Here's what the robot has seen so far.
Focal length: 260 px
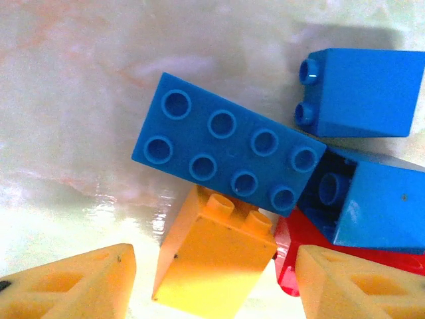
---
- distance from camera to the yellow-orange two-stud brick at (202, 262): 90mm
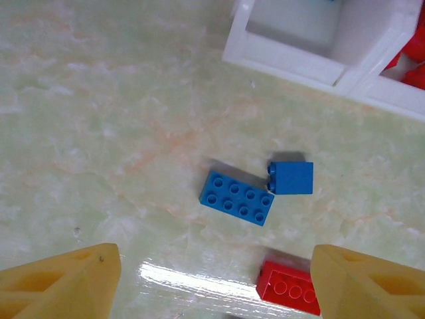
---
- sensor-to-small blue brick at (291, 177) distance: 252mm
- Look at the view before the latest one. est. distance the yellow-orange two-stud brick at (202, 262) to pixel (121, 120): 63mm
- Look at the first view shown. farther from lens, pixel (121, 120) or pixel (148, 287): Pixel (148, 287)
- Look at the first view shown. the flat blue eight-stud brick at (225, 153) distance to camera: 91mm
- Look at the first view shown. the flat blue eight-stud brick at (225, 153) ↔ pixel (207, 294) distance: 51mm
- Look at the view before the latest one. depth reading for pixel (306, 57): 105mm
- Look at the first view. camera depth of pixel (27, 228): 114mm
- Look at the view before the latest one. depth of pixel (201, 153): 90mm
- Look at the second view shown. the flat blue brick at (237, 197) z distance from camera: 241mm
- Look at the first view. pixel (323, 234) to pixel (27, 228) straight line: 123mm
